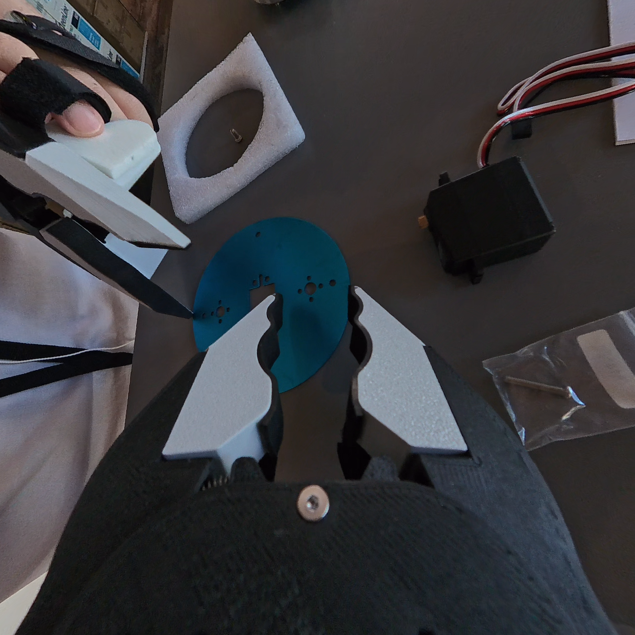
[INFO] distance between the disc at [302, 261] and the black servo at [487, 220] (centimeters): 10.1
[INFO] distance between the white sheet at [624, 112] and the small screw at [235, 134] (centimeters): 23.0
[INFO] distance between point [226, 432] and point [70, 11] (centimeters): 379.1
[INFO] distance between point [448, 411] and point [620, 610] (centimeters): 10.5
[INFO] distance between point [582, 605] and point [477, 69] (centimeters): 22.1
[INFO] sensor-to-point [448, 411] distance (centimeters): 7.2
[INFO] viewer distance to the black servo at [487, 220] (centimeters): 11.6
